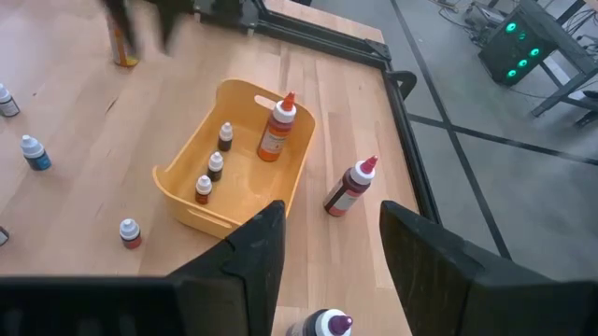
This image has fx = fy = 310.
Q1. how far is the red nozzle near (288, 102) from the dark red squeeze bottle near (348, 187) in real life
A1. 13.0 centimetres

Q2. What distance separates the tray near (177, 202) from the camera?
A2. 30.1 centimetres

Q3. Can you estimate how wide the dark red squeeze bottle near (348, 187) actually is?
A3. 3.3 centimetres

